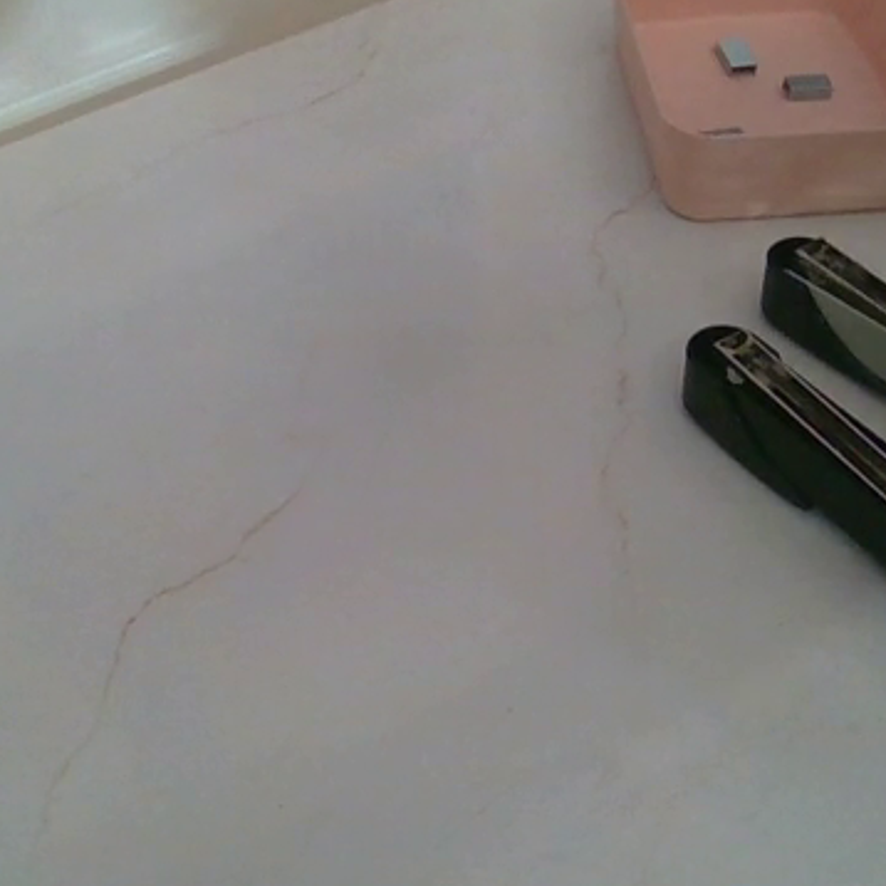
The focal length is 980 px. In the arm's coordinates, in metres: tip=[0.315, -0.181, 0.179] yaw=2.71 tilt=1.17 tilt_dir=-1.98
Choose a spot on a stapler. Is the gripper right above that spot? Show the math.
Stapler: pixel (822, 300)
Spot straight below the gripper: below the picture
Offset right in the picture: about 0.131 m
Offset up in the picture: about 0.228 m
Picture right, in the arm's axes = (cos(yaw), sin(yaw)) = (cos(2.71), sin(2.71)) = (-0.908, 0.418)
Picture up, in the arm's axes = (-sin(yaw), cos(yaw)) = (-0.418, -0.908)
Move = offset right * picture right + offset up * picture up = 0.131 * (-0.908, 0.418) + 0.228 * (-0.418, -0.908) = (-0.214, -0.152) m
Goal = tip + move = (0.315, -0.181) + (-0.214, -0.152) = (0.101, -0.333) m
Length of the move = sqrt((-0.214)^2 + (-0.152)^2) = 0.262 m
Lined up (within 0.02 m)? 0.262 >= 0.02, so no
